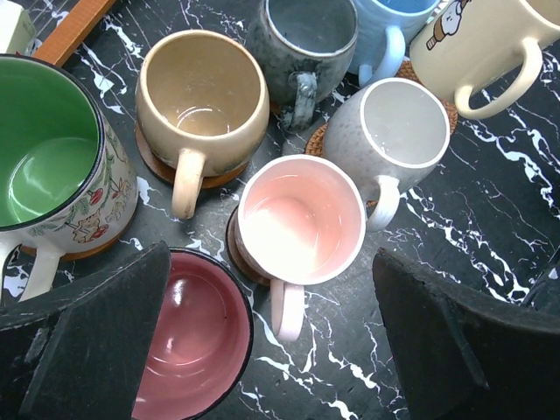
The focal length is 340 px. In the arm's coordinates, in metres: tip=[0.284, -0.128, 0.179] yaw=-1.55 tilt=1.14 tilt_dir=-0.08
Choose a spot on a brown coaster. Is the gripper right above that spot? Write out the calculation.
Brown coaster: pixel (164, 175)
Going straight down, the gripper lands at: (232, 279)
Error right in the picture ≈ -0.065 m
Error up in the picture ≈ 0.088 m
Picture right, in the arm's axes = (cos(yaw), sin(yaw)) = (cos(-1.55), sin(-1.55)) = (0.021, -1.000)
Picture up, in the arm's axes = (-sin(yaw), cos(yaw)) = (1.000, 0.021)
Move = error right × picture right + error up × picture up = -0.065 × (0.021, -1.000) + 0.088 × (1.000, 0.021) = (0.087, 0.067) m
New position = tip + move = (0.284, -0.128) + (0.087, 0.067) = (0.371, -0.061) m
Length of the move = √(0.087² + 0.067²) = 0.110 m
Lined up (within 0.02 m)? 0.110 ≥ 0.02, so no
